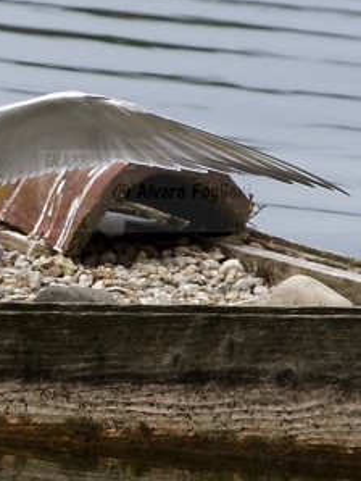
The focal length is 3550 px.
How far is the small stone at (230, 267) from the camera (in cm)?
1154.7
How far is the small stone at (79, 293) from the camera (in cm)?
982.8
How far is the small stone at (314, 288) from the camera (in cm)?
1007.8
